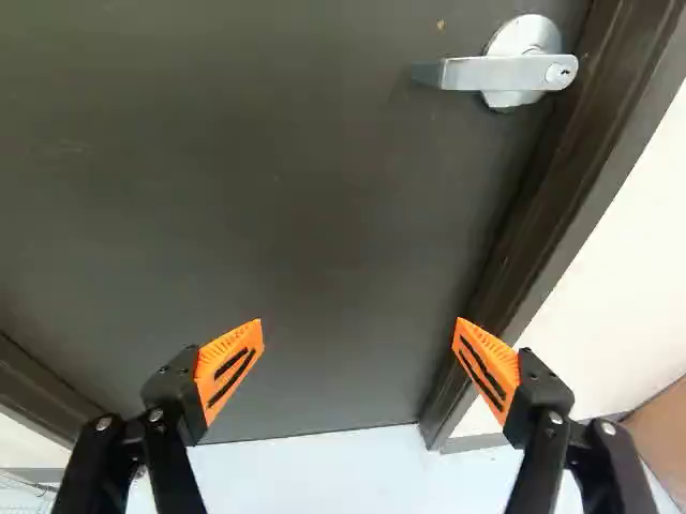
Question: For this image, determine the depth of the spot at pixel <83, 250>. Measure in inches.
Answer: 14.7 in

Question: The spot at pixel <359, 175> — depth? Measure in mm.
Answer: 335 mm

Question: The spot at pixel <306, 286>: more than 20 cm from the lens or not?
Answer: yes

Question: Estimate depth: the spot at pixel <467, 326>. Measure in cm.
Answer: 16.5 cm

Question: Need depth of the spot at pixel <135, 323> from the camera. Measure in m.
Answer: 0.477 m

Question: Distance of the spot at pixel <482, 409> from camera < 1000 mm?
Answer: yes

